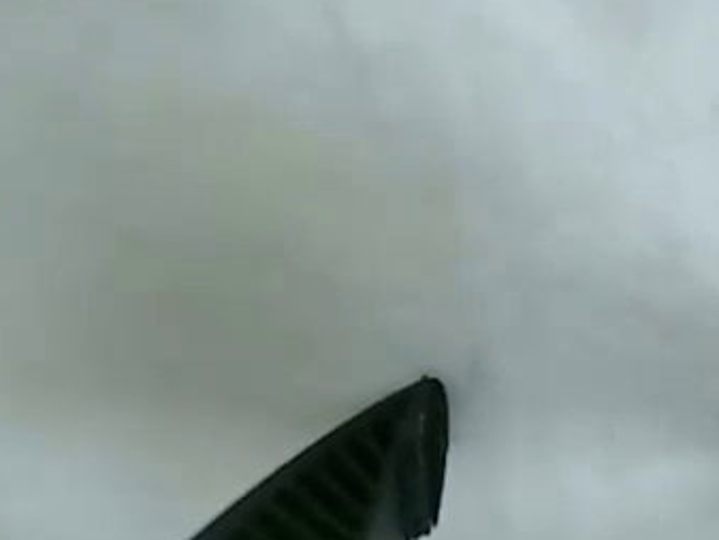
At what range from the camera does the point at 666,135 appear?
102mm

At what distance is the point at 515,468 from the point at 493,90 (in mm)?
51

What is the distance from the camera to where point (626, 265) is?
110 millimetres

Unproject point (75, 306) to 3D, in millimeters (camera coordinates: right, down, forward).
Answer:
(-35, 5, 129)

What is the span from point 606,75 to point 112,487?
0.089m

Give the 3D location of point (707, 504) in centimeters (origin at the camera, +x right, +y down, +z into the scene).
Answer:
(4.6, 3.1, 12.2)

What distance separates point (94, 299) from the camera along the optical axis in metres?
0.128

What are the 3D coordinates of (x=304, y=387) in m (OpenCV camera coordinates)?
(-0.007, 0.015, 0.128)

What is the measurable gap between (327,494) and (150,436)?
1.63 inches

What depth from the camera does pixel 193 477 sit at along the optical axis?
13.8 centimetres

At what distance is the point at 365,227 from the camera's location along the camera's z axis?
0.115 m

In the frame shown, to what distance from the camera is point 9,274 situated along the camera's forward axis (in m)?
0.129

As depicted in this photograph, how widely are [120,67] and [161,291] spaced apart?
0.092 feet

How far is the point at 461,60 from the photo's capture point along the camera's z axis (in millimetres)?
104

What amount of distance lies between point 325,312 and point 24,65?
4.4cm

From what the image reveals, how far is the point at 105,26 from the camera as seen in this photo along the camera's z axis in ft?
0.366

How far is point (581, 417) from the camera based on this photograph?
0.120 meters

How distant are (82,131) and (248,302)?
27 mm
